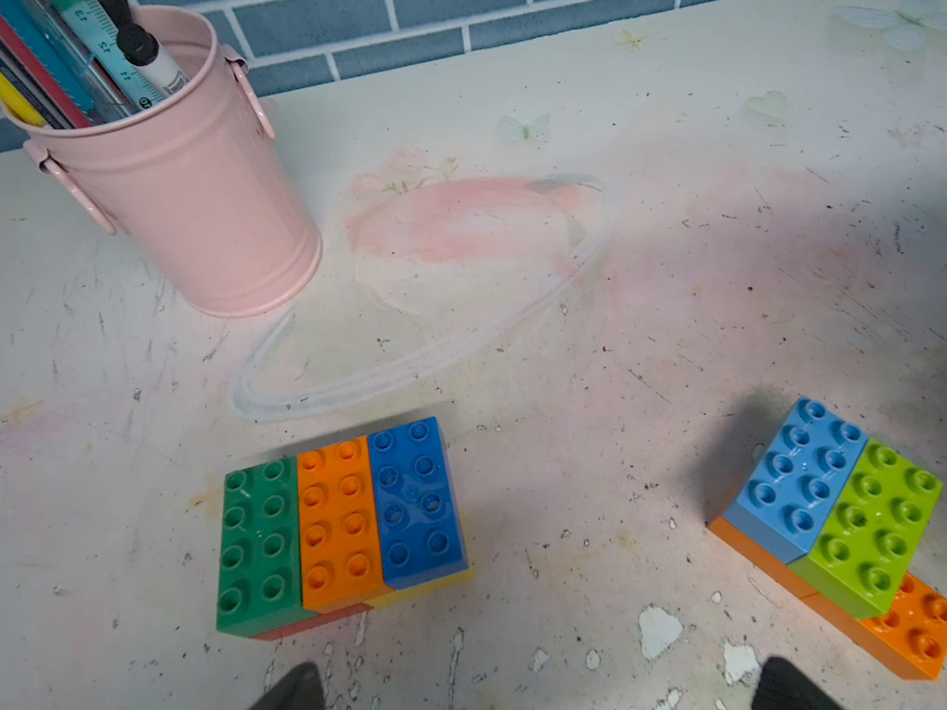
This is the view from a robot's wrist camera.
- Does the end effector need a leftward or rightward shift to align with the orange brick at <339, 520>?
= left
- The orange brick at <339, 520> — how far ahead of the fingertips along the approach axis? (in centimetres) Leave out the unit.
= 9.3
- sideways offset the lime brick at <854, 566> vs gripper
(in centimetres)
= 12.4 to the right
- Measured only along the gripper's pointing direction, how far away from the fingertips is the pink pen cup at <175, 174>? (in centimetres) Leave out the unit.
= 18.2
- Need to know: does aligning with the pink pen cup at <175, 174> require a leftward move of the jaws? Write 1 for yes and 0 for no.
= 1
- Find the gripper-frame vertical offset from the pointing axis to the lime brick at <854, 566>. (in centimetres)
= 5.0 down
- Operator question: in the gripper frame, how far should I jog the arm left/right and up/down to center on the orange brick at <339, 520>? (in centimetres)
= 8.4 to the left and 4.4 down
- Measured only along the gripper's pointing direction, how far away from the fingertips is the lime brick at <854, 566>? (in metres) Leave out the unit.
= 0.074
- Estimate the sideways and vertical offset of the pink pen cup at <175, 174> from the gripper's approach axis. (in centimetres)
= 17.3 to the left and 7.7 up
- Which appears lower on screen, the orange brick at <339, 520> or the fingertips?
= the fingertips
